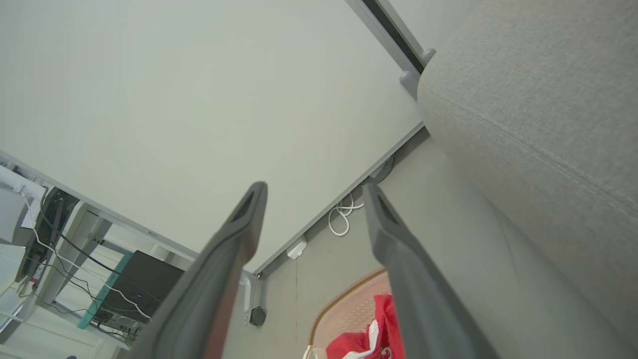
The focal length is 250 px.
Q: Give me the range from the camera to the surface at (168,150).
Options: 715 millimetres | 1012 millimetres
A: 715 millimetres
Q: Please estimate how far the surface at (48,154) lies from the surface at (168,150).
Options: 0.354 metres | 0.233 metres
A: 0.354 metres
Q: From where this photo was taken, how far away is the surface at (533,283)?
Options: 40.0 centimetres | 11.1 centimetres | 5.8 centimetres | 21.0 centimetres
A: 40.0 centimetres
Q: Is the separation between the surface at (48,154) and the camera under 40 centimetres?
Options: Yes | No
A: No
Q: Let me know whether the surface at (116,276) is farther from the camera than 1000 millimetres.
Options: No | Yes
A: Yes
